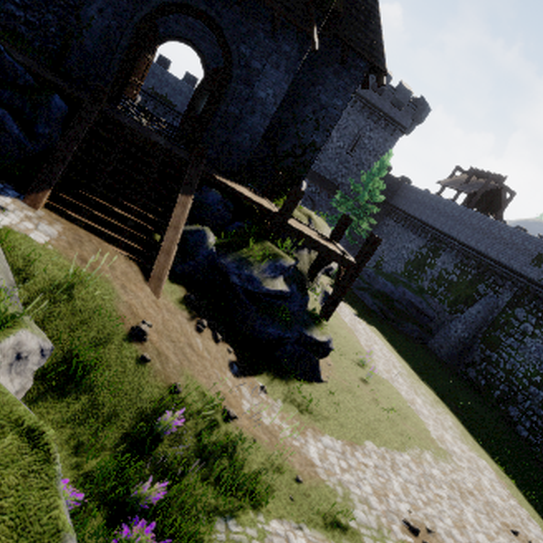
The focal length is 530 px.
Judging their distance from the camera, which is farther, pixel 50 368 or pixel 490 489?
pixel 490 489

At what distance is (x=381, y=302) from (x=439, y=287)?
7142mm

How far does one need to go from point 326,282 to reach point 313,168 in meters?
18.4

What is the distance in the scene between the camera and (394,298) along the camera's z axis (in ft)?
135

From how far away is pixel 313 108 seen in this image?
2137 cm

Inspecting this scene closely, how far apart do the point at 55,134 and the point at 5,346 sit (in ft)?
27.3

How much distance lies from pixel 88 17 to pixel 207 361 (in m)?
11.0

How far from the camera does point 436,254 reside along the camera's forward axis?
4762 cm

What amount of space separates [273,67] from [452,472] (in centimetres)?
1427

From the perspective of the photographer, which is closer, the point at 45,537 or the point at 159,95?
the point at 45,537

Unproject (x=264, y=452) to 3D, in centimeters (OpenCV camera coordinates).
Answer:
(-16, 402, 1121)

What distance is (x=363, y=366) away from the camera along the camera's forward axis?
22.9 m

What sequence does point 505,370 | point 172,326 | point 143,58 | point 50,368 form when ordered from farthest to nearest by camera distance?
point 505,370, point 143,58, point 172,326, point 50,368

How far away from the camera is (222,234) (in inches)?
578

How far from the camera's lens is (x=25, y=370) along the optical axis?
7.53 metres

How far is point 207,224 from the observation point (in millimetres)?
16030

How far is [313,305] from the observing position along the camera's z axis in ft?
59.0

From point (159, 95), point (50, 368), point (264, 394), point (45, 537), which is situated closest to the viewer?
point (45, 537)

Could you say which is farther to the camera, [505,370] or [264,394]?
[505,370]

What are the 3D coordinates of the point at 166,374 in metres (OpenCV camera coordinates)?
(-2.08, 2.08, 10.26)

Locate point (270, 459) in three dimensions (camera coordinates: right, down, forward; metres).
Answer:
(-0.01, 4.17, 11.18)

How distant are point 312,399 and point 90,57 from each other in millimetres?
12070

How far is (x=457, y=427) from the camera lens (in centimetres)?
2274
